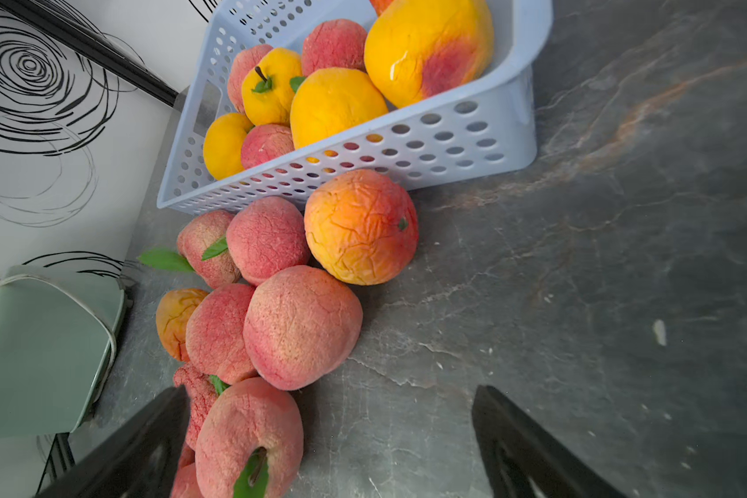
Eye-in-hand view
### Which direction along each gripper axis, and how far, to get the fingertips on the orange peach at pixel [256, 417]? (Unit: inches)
Left by 1.8 in, down by 3.4 in, forward by 2.0 in

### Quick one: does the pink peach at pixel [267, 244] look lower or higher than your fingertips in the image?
Higher

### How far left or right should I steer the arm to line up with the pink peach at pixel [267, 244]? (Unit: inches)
Left by 1.8 in

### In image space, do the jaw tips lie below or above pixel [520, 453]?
Above

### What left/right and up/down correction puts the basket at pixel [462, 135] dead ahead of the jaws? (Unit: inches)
Right by 2.4 in, up by 2.5 in

